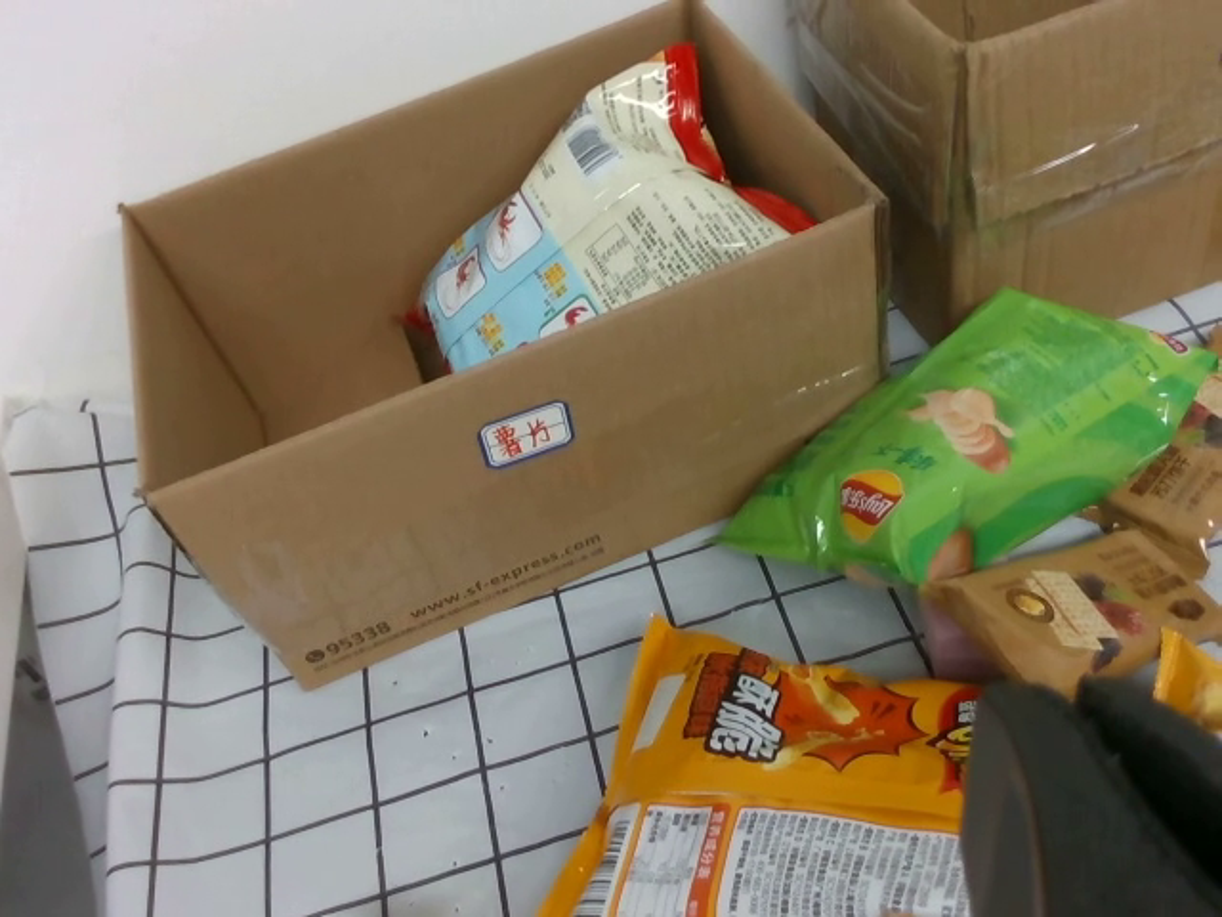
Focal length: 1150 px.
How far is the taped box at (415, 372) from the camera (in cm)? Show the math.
Real size: about 31.0 cm
Opposite edges: (142, 476), (881, 197)
Size in pixels = sqrt((881 - 142)^2 + (476 - 197)^2) = 790 px
Depth = focal length * real size / size in pixels = 1150 * 31.0 / 790 = 45.1 cm
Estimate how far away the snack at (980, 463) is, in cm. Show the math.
Real size: about 8.6 cm
Opposite edges: (911, 373), (1035, 533)
Size in pixels = sqrt((1035 - 911)^2 + (533 - 373)^2) = 202 px
Depth = focal length * real size / size in pixels = 1150 * 8.6 / 202 = 49.0 cm
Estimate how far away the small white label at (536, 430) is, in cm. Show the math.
Real size: about 3.8 cm
Opposite edges: (483, 449), (570, 419)
Size in pixels = sqrt((570 - 483)^2 + (449 - 419)^2) = 92 px
Depth = focal length * real size / size in pixels = 1150 * 3.8 / 92 = 47.5 cm
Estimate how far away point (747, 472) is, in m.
0.543
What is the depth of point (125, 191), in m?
0.596
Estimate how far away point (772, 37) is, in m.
0.628
